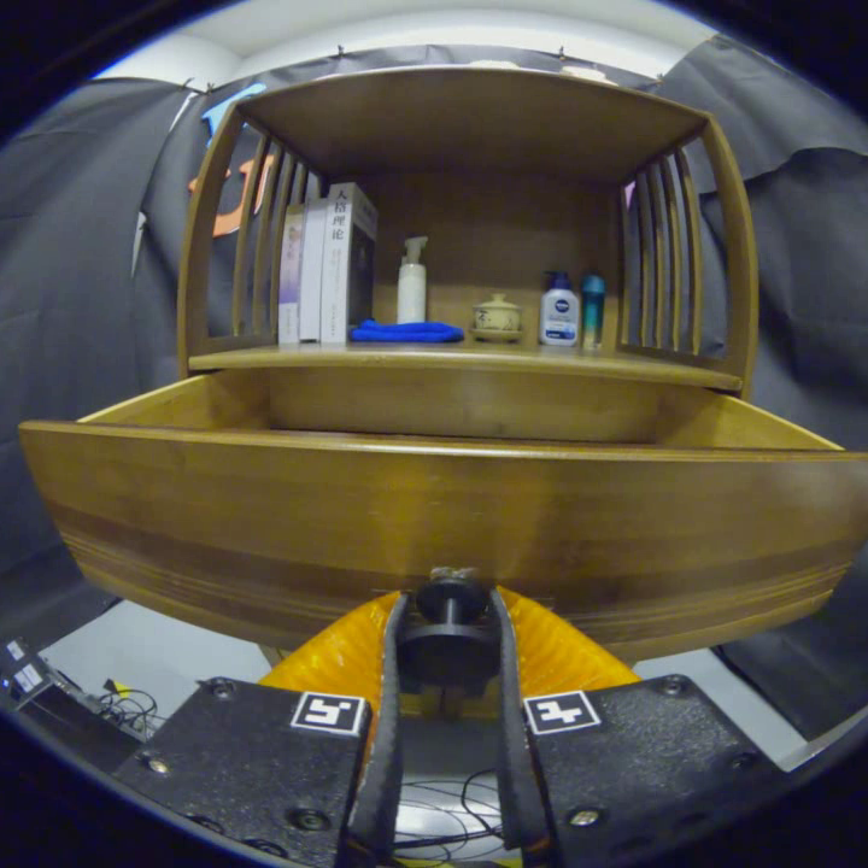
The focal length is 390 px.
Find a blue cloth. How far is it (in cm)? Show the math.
Position in the image: (414, 333)
Edges: (353, 330), (462, 330)
Apparent span = 462 - 353 = 109 px
Physical span ≈ 14.8 cm
Depth = focal length · physical span / apparent span = 390 · 14.8 / 109 = 53.0 cm
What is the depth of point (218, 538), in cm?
14.1
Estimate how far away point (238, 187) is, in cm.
75.2
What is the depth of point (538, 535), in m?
0.134
